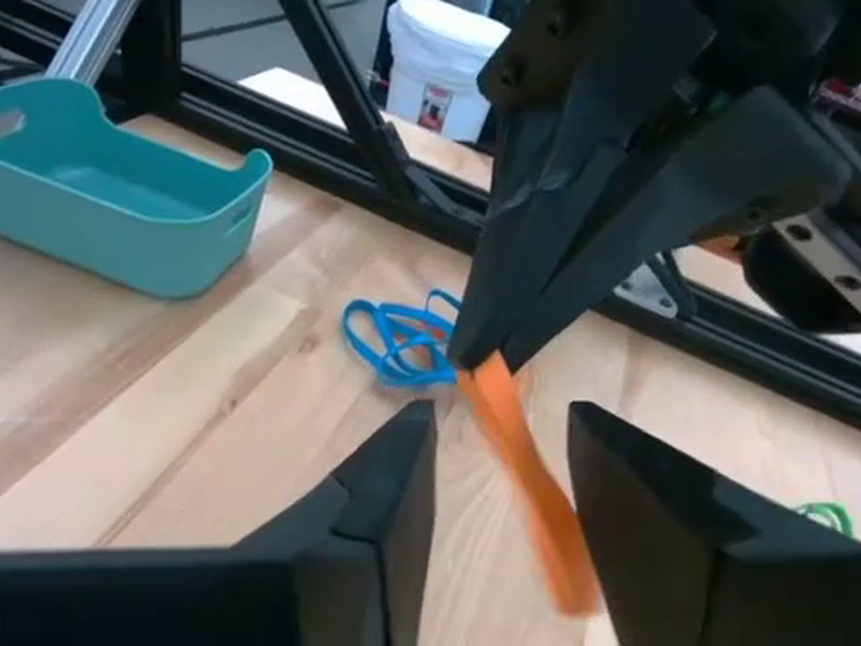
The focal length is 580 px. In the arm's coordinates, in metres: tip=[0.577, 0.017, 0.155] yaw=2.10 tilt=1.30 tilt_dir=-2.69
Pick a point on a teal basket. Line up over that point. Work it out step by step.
Teal basket: at (42, 137)
Where the gripper would land: (501, 424)
Error right in the picture ≈ -0.233 m
Error up in the picture ≈ 0.269 m
Picture right, in the arm's axes = (cos(yaw), sin(yaw)) = (cos(2.10), sin(2.10)) = (-0.505, 0.863)
Picture up, in the arm's axes = (-sin(yaw), cos(yaw)) = (-0.863, -0.505)
Move = error right × picture right + error up × picture up = -0.233 × (-0.505, 0.863) + 0.269 × (-0.863, -0.505) = (-0.114, -0.337) m
Goal = tip + move = (0.577, 0.017) + (-0.114, -0.337) = (0.463, -0.320) m
Distance to move = √((-0.114)² + (-0.337)²) = 0.356 m
Lined up already (within 0.02 m)? 0.356 ≥ 0.02, so no
